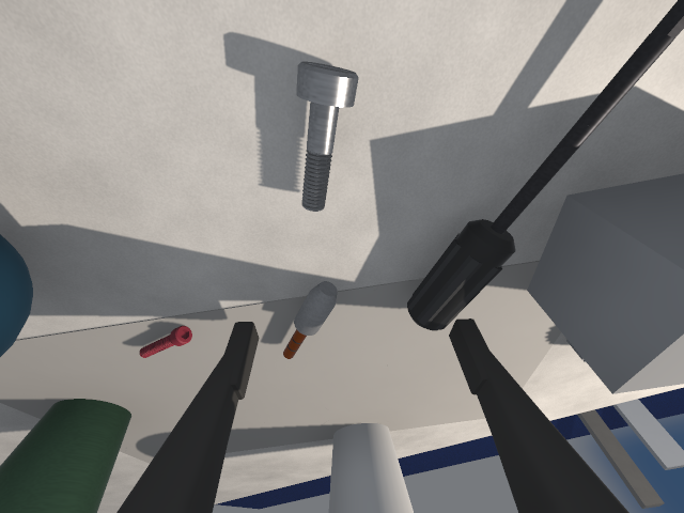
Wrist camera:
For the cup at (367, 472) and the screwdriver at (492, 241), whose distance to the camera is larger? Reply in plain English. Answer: Out of the cup at (367, 472) and the screwdriver at (492, 241), the one further from the camera is the cup.
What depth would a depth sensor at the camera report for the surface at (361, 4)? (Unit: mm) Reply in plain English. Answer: The distance from the camera to the surface at (361, 4) is 64 millimetres.
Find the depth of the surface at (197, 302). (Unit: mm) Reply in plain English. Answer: The estimated depth of the surface at (197, 302) from the camera is 127 millimetres.
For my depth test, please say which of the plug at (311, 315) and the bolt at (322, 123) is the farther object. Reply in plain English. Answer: In this photo, of the plug at (311, 315) and the bolt at (322, 123), the more distant one is the plug.
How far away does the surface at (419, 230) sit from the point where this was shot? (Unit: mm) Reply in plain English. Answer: In this image, the depth of the surface at (419, 230) is roughly 109 millimetres.
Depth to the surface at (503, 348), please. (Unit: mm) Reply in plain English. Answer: The picture puts the surface at (503, 348) at a depth of 176 millimetres.
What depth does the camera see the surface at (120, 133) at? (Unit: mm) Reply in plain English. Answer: The distance from the camera to the surface at (120, 133) comes out to 78 millimetres.
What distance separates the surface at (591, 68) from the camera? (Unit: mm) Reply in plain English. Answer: The distance from the camera to the surface at (591, 68) is 76 millimetres.
